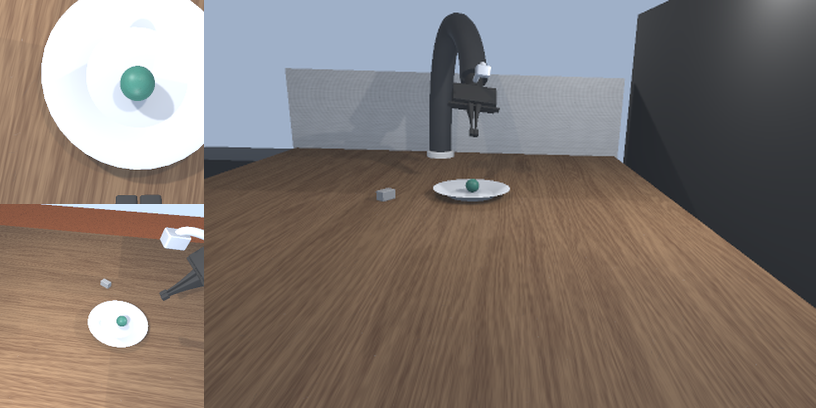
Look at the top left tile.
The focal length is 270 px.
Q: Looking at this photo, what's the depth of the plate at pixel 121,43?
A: 27.3 cm
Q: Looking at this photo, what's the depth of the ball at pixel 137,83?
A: 23.3 cm
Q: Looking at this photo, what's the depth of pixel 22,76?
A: 27.3 cm
